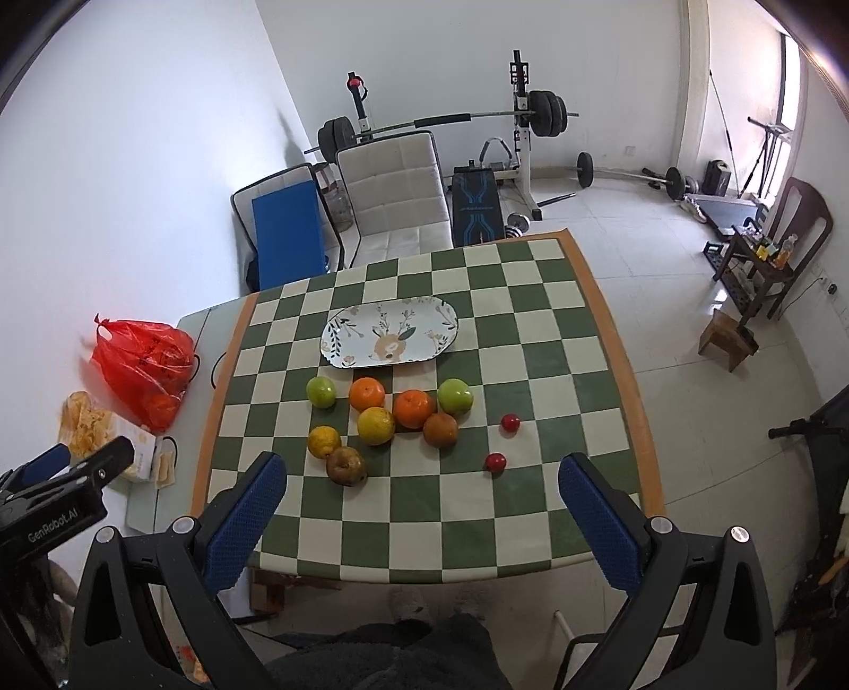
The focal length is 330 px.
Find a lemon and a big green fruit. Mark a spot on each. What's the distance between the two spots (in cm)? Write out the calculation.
Lemon: pixel (375, 425), depth ≈ 49.9 cm
Big green fruit: pixel (455, 398), depth ≈ 50.8 cm
Gap in the image plane ≈ 13.0 cm
Depth gap = 50.8 - 49.9 = 0.9 cm
Total distance = √(gap in the image plane² + depth gap²) = √(13.0² + 0.9²) = 13.0 cm
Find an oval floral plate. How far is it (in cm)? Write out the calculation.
Position in the image: (375, 334)
Edges: (320, 340), (458, 324)
Span in the image = √((458 - 320)² + (340 - 324)²) = 139 px
Actual span ≈ 27.6 cm
Depth = focal length × actual span / span in the image = 330 × 27.6 / 139 = 65.5 cm
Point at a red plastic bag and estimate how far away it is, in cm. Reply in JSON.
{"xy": [146, 362], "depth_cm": 58.1}
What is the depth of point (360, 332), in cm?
65.4
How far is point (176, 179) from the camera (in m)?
0.782
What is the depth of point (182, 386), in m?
0.665
